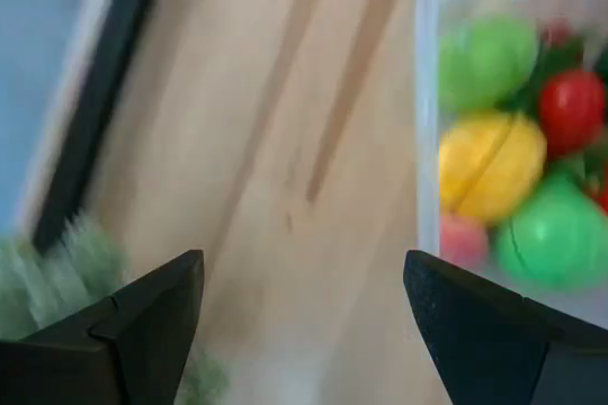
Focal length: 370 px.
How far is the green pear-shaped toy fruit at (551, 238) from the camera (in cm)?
16.1
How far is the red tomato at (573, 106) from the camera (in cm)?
17.1
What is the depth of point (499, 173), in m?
0.163
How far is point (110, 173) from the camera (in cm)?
23.9
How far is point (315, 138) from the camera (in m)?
0.221
